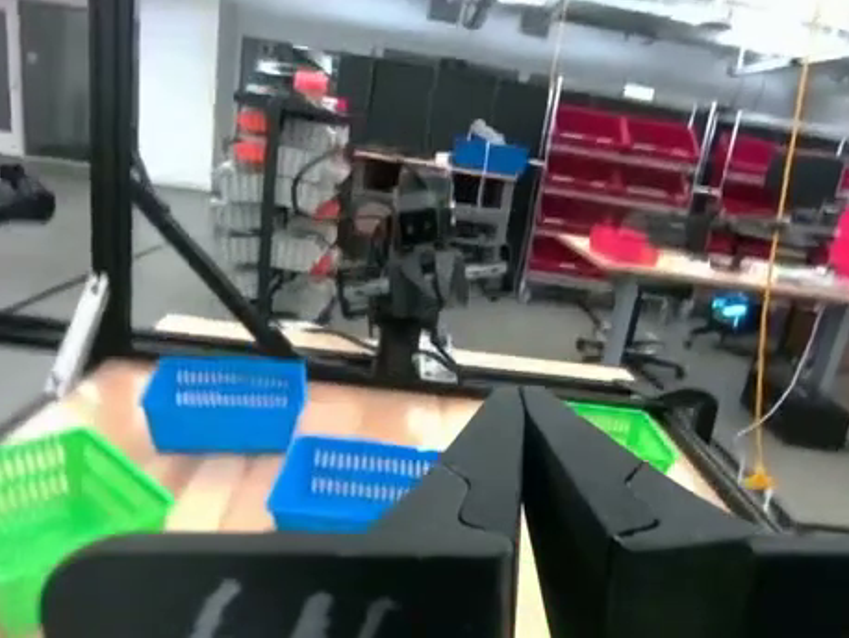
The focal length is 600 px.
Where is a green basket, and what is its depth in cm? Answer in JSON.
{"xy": [30, 499], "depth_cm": 45.4}
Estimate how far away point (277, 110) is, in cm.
206.7
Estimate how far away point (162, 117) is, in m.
3.79
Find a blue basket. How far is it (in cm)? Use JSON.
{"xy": [206, 414], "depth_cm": 55.7}
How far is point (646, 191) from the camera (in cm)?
397.0
